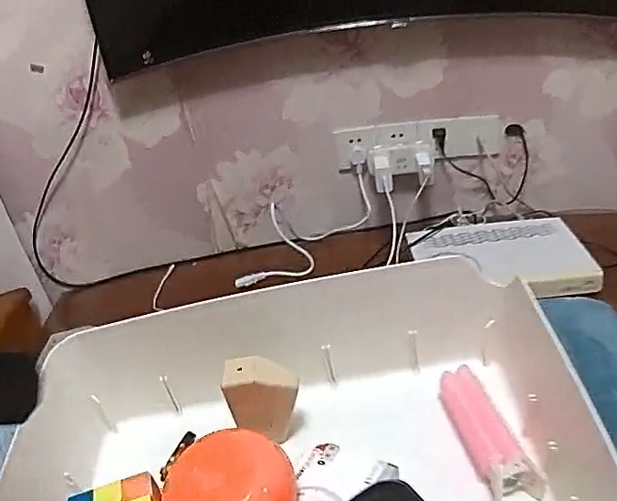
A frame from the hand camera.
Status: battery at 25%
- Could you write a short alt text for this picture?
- A white tray of assorted small items sits in front of a floral wall with plugged-in cables.
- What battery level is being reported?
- 25%
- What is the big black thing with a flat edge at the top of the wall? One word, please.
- Television
- Depth check: is the orange disc located at [229, 485] in front of the pink roller located at [483, 421] from the camera's point of view?
- Yes
- Find which of the white box located at [343, 466] and the white tray located at [606, 462] lies farther from the camera.
- The white box
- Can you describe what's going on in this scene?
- A white plastic tray holding a few colourful objects is in the foreground. Behind it, a brown surface holds a white electronic box and loose cables, some of them running to outlets on a pink floral wall. The bottom of a dark screen shows at the top.
- How far does the camera sit from pixel [420, 36]? Give it in centimeters.
- 103.1 cm
- How far from the camera would you say pixel [429, 424] is? Give it in centimeters.
- 34.0 cm
